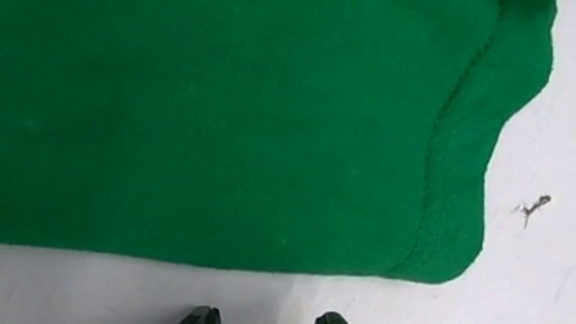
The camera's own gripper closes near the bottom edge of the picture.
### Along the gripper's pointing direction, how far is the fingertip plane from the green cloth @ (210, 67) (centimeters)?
2.7 centimetres.

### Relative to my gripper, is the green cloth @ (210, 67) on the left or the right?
Left.

